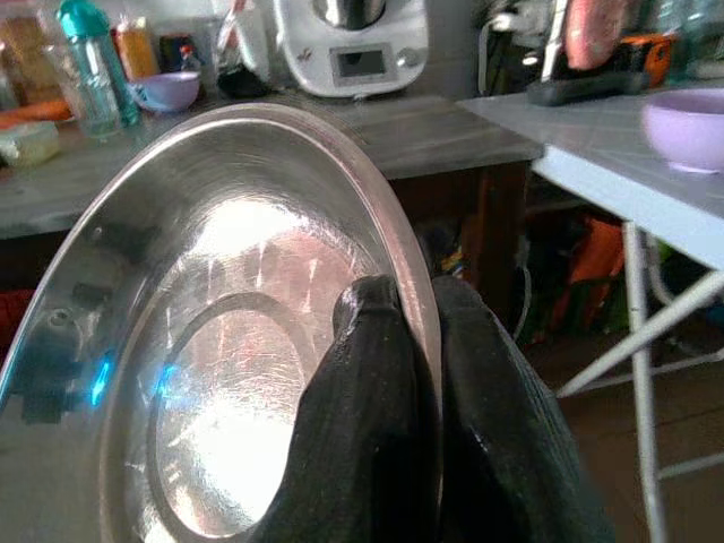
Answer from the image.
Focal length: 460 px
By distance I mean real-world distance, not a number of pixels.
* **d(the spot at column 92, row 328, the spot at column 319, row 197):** 11 cm
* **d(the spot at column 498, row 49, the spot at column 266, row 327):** 103 cm
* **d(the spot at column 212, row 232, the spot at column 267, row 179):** 4 cm
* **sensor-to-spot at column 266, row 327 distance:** 14 cm
